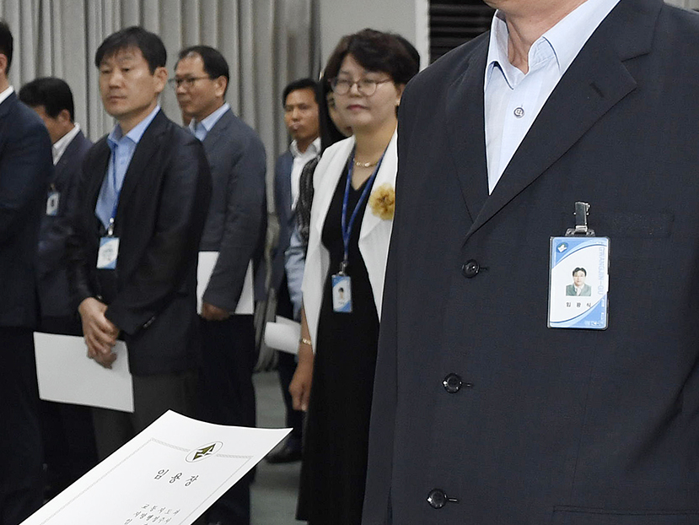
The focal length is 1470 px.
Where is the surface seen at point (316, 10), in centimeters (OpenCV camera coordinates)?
(-21, -161, 946)

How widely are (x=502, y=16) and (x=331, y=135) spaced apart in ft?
11.1

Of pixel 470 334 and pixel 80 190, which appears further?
pixel 80 190

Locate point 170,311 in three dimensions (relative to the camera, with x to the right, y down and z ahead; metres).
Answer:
(-0.50, 0.14, 4.09)

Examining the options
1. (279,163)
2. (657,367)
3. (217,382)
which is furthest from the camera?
(279,163)

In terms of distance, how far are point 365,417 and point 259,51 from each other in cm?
615

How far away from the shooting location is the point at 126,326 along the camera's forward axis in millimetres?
4063

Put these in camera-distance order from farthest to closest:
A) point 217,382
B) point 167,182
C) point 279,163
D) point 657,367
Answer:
point 279,163 > point 217,382 > point 167,182 > point 657,367

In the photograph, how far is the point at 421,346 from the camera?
156 cm

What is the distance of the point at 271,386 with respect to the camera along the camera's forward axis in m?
8.75

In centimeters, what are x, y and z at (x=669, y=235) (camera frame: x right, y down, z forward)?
(30, -2, 140)

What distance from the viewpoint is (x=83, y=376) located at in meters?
4.23

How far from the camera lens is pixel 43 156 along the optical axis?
490 cm

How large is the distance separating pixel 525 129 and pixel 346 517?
6.63ft

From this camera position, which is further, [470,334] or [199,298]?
[199,298]

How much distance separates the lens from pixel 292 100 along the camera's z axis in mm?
7016

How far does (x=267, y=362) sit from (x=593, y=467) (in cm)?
802

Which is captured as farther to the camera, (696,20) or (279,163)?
(279,163)

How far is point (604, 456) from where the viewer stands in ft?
4.56

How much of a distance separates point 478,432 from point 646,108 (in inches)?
13.9

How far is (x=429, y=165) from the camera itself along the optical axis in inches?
64.2

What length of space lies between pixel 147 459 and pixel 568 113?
545 millimetres

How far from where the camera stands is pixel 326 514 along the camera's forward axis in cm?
346
